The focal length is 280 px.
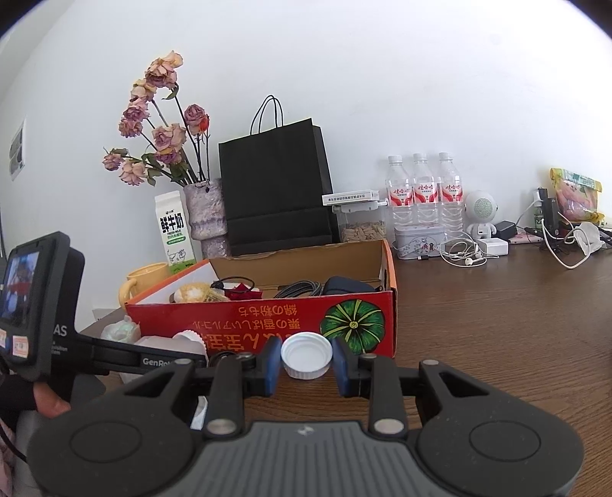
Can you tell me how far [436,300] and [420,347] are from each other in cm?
12.0

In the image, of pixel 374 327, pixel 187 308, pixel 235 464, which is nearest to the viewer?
pixel 235 464

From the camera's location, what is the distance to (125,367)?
17.0cm

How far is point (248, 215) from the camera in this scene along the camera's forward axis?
25.83 inches

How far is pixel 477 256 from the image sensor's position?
1.587ft

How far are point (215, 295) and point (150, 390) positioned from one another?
26.6 cm

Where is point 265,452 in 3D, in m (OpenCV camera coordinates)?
(-0.008, 0.035, 0.048)

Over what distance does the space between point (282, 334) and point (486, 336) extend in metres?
0.215

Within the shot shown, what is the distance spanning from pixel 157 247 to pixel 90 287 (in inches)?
23.02

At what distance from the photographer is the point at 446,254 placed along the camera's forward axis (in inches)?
19.75

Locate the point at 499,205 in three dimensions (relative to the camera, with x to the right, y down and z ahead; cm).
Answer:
(49.3, -18.2, 59.0)

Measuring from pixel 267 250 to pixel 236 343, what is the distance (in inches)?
15.72

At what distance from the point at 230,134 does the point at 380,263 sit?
0.562 metres

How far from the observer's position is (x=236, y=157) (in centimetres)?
62.4

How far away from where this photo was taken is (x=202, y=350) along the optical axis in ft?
0.876

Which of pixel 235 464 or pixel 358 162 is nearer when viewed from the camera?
pixel 235 464

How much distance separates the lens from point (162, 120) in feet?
2.401

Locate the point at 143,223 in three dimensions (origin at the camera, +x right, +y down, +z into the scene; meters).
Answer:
(-0.576, -0.187, 0.876)

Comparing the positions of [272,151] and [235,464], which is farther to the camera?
[272,151]

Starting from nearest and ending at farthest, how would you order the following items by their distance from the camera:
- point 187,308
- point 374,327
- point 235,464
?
point 235,464, point 374,327, point 187,308

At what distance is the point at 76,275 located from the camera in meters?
0.171

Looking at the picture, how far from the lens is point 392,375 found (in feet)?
0.269
